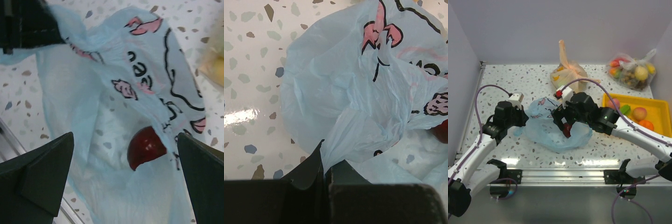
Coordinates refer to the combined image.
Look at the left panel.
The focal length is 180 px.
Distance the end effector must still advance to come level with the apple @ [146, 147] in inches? approx. 2.9 inches
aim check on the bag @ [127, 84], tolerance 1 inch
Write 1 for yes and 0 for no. 0
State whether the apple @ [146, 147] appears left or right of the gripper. right
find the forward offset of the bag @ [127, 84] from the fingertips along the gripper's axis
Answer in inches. approx. 4.4 inches
